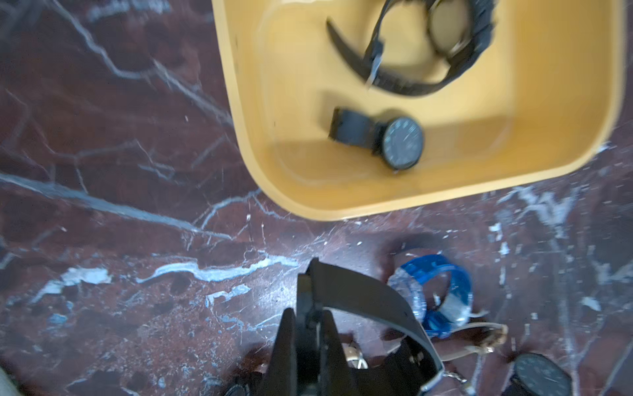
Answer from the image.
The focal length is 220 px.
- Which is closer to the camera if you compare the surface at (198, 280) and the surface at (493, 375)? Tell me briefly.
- The surface at (198, 280) is nearer.
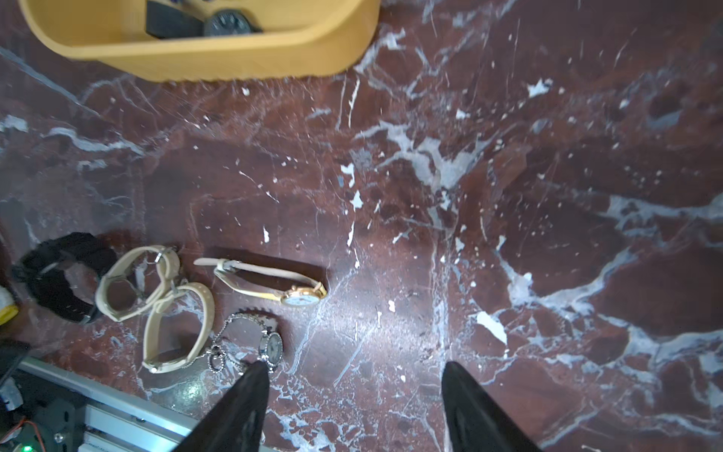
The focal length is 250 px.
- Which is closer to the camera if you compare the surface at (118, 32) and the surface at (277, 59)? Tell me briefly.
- The surface at (277, 59) is nearer.
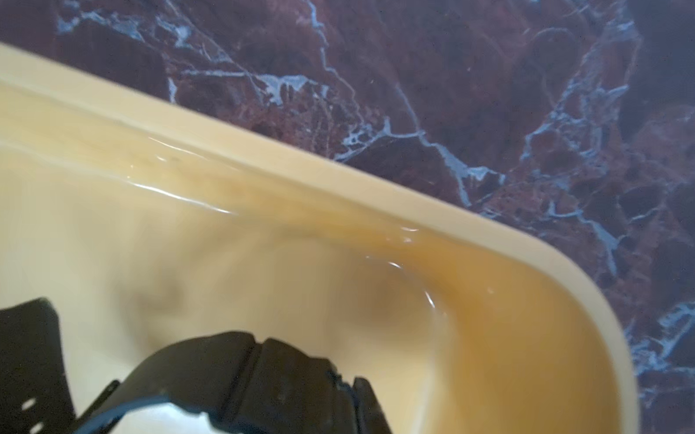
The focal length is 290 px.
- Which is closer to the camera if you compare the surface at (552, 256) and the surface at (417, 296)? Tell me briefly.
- The surface at (552, 256) is nearer.
